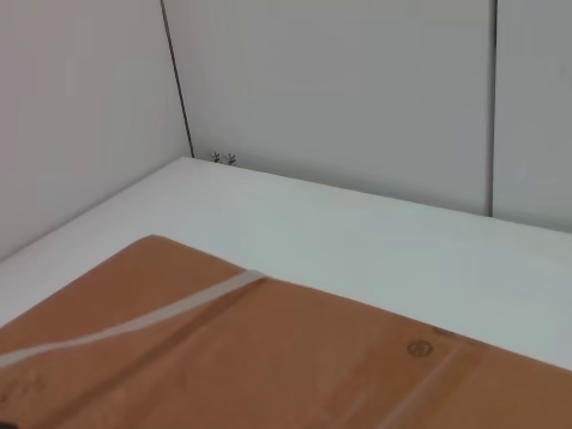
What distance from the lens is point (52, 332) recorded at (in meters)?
0.629

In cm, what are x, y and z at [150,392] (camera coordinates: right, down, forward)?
(-10.2, 13.4, 54.3)

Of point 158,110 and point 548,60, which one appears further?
point 158,110

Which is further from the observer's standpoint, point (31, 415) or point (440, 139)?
point (440, 139)

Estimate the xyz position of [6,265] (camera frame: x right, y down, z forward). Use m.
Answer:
(-0.291, 0.053, 0.755)

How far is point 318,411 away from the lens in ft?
1.658

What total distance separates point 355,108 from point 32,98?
1.091 feet

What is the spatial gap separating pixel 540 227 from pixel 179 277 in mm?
345

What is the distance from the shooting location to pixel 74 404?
0.541 m

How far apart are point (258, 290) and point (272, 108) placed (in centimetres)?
26.5

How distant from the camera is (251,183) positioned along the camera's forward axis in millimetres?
859

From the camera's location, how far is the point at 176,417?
0.516 meters

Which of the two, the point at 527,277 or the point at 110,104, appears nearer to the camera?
the point at 527,277

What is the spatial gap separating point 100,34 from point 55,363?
38.3 centimetres

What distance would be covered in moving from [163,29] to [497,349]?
556 mm

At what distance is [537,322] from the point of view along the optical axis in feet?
1.859

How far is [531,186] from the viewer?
2.237 feet

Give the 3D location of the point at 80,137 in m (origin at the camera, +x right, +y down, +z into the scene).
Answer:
(-0.228, -0.086, 0.811)

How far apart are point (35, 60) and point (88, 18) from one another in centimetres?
8.0

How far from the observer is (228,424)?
50.4 cm

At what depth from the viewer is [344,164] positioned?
0.807m
